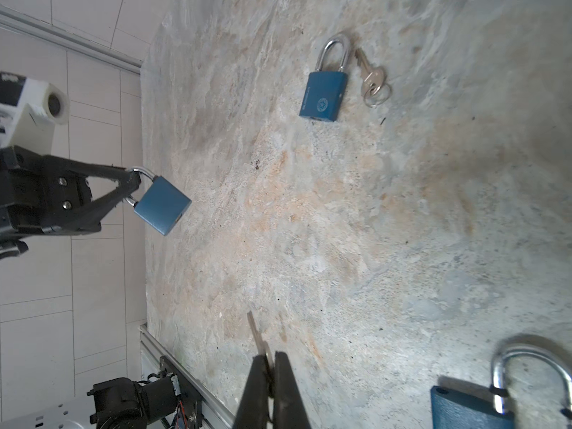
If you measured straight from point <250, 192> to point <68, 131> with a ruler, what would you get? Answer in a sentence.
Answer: Point <68, 131> lies at a distance from point <250, 192> of about 63.7 centimetres.
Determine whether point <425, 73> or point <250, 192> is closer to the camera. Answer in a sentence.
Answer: Of point <250, 192> and point <425, 73>, the one nearer the lens is point <425, 73>.
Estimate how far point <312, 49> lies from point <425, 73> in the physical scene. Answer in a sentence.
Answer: The direct distance between point <425, 73> and point <312, 49> works out to 11.3 centimetres.
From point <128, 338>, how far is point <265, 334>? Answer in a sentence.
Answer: The segment joining point <128, 338> and point <265, 334> has a length of 61.5 centimetres.
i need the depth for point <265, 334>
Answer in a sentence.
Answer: The camera sees point <265, 334> at a depth of 28.1 centimetres.
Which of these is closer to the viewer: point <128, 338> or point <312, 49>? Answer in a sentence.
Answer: Between point <128, 338> and point <312, 49>, the one that comes first in depth is point <312, 49>.
